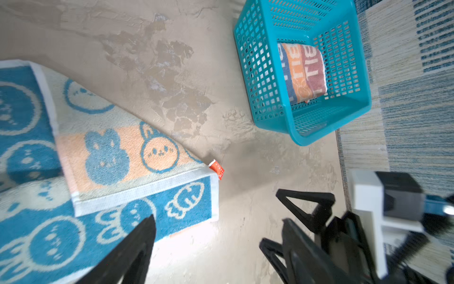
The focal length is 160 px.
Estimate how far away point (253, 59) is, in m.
0.278
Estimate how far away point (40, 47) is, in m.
0.174
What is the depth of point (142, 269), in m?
0.079
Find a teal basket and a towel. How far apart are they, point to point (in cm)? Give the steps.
Teal basket: pixel (317, 23), depth ≈ 41.9 cm
Towel: pixel (301, 58), depth ≈ 39.7 cm
Offset in the image plane ≈ 11.2 cm
Depth offset = 41.9 - 39.7 = 2.2 cm
Straight-line distance = √(offset in the image plane² + depth offset²) = √(11.2² + 2.2²) = 11.4 cm
